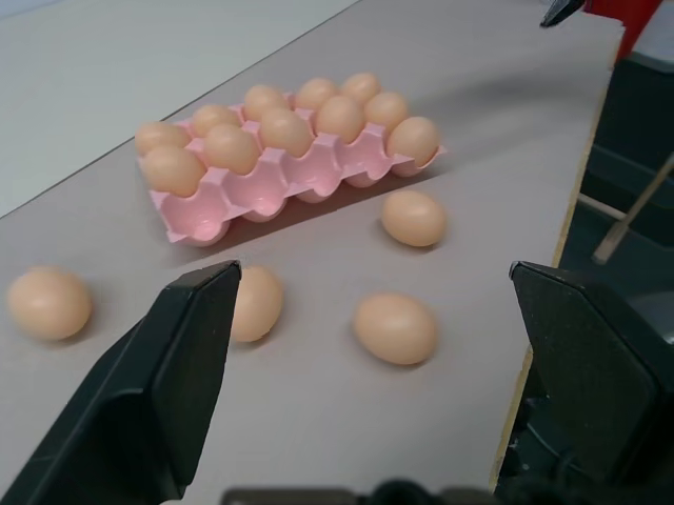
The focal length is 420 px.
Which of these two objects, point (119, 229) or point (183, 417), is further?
point (119, 229)

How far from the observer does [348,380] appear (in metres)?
0.227

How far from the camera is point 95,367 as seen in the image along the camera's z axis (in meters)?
0.063

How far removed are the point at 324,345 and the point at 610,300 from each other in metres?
0.181

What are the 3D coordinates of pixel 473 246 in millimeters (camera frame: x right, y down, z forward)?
(97, -5, 296)

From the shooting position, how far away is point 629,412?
2.51 inches

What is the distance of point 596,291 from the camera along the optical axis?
77 millimetres

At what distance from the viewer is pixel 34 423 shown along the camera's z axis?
0.689ft

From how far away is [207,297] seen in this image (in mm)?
79

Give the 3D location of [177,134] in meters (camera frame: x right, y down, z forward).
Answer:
(-0.126, -0.095, 0.326)

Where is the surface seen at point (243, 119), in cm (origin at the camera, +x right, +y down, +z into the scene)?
(-8.0, -11.6, 35.4)

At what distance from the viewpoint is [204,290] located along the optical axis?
78mm

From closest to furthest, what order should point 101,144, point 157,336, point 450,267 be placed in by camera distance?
1. point 157,336
2. point 450,267
3. point 101,144

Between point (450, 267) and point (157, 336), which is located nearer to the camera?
point (157, 336)

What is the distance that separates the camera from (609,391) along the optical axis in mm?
68

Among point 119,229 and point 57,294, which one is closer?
point 57,294

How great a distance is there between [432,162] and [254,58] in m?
0.287

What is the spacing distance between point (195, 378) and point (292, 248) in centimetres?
22.3

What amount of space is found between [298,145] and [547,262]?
0.659 ft

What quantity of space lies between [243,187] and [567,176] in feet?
0.891

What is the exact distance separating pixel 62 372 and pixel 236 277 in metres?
0.194

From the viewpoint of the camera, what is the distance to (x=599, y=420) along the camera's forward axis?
0.231 ft

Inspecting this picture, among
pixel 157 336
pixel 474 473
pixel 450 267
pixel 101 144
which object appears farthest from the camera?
pixel 101 144
